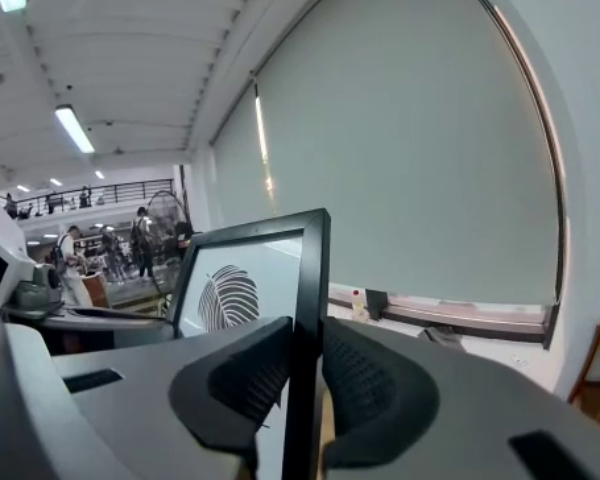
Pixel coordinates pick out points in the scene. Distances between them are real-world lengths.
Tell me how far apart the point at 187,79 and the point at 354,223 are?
9.942 ft

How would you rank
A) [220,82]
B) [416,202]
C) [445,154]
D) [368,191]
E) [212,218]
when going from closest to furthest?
1. [445,154]
2. [416,202]
3. [368,191]
4. [220,82]
5. [212,218]

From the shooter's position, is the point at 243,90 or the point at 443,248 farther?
the point at 243,90

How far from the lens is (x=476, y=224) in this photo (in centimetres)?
71.5

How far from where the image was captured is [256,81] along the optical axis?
190.9 centimetres

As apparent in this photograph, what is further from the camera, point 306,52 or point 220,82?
point 220,82

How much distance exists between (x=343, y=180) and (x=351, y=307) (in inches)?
38.14

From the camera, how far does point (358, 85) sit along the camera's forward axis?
997 millimetres

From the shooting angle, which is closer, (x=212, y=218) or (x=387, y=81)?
(x=387, y=81)

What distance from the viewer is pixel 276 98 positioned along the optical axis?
1.680 metres

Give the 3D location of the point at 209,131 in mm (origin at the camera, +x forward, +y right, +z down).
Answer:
(3230, -1729, -2000)

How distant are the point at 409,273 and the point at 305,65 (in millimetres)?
1748

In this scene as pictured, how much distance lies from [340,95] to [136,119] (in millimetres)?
3682

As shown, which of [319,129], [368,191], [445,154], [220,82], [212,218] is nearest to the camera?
[445,154]

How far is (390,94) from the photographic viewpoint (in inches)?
33.90

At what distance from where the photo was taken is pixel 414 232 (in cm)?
96.8

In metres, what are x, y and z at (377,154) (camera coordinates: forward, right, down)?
(1.034, 0.448, -0.483)

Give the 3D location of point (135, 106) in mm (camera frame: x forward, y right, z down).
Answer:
(2238, -2676, -2047)

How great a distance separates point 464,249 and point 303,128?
4.601 feet

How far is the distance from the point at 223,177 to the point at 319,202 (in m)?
2.519

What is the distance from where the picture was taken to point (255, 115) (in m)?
2.061

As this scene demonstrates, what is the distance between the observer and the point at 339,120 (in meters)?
1.180

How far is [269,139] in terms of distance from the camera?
1903 mm
